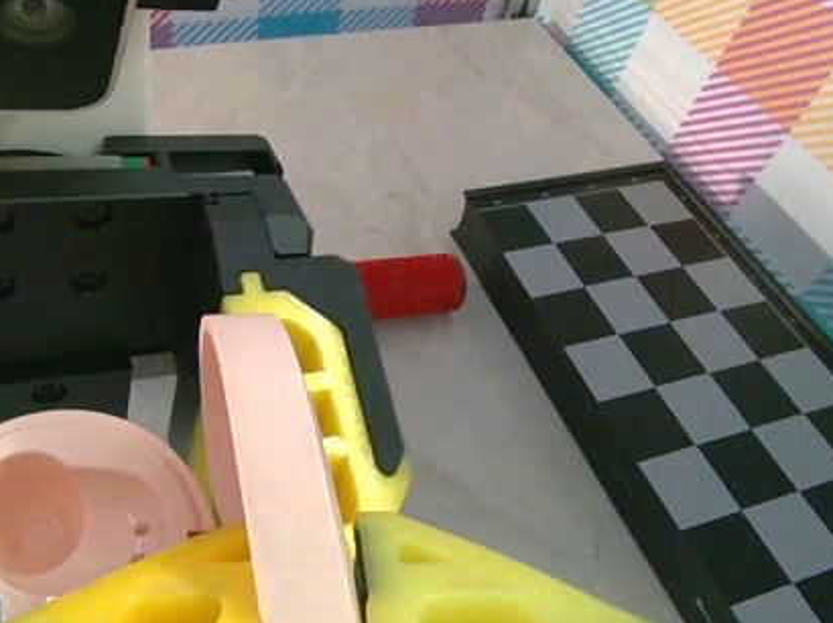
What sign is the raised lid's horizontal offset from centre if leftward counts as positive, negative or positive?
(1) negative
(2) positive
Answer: 2
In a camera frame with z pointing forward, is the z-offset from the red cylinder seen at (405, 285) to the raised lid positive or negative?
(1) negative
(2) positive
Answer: 1
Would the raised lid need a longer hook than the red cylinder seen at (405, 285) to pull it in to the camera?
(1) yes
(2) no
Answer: 2
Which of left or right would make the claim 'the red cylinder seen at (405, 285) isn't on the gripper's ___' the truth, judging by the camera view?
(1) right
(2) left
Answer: 2
